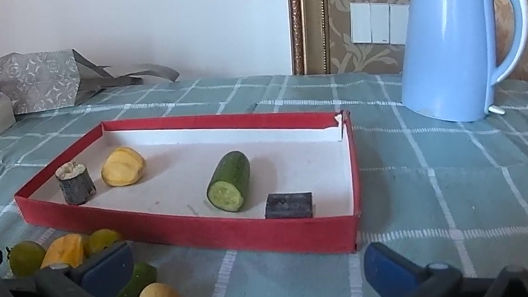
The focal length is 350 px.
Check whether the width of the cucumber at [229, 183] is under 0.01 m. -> no
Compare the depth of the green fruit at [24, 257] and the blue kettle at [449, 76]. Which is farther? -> The blue kettle lies farther out.
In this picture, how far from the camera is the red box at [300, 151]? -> Maybe 38.2 cm.
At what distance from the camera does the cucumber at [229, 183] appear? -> Approximately 28.7 cm.
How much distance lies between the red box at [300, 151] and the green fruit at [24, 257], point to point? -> It's about 29.0 cm.
